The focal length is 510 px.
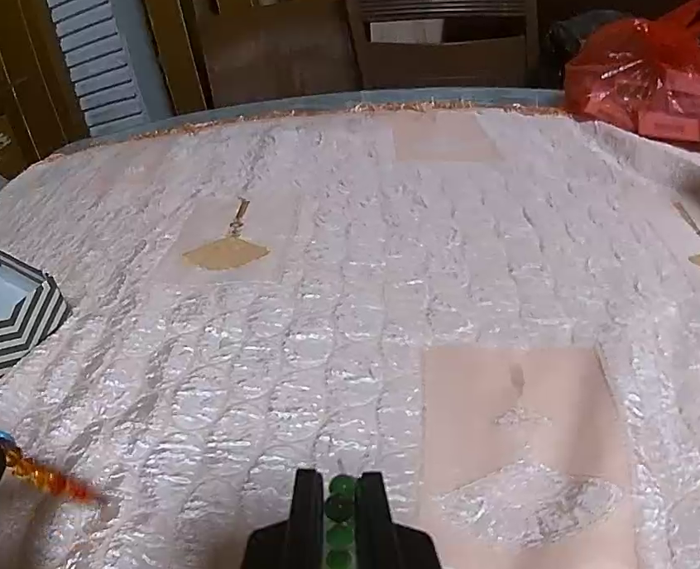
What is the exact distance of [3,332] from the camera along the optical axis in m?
0.287

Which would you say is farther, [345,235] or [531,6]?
[531,6]

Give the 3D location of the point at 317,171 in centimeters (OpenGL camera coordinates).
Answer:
(-3.0, 10.8, -47.3)

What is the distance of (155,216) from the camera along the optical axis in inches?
17.70

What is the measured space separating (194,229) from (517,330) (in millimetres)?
276

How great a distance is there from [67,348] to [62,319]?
0.111 feet

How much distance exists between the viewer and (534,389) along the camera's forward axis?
235 mm

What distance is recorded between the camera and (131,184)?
0.528 metres

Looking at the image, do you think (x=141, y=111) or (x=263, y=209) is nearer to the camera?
(x=263, y=209)

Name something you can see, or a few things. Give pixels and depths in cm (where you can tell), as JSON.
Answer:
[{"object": "green bead bracelet", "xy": [341, 552]}, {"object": "red plastic bag", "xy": [655, 80], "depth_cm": 45.0}]

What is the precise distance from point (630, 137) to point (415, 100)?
27.2cm

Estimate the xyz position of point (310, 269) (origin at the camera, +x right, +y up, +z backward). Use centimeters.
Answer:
(-2.7, 1.0, -34.3)

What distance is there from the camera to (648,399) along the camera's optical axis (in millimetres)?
219

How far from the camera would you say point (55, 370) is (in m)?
0.291

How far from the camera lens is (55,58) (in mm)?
1073

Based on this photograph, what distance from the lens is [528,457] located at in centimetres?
20.5

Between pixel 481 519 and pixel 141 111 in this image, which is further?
pixel 141 111

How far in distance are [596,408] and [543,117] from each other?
0.423m
